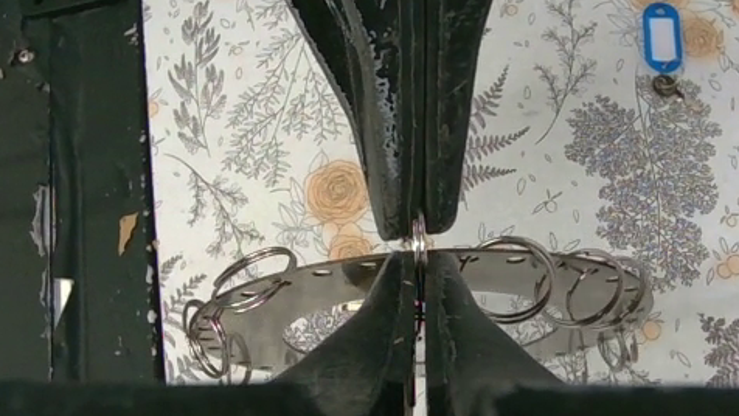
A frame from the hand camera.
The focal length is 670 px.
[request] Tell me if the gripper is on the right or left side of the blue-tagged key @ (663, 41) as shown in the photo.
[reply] left
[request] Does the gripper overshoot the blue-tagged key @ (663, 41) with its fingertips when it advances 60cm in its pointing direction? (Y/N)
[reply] Y
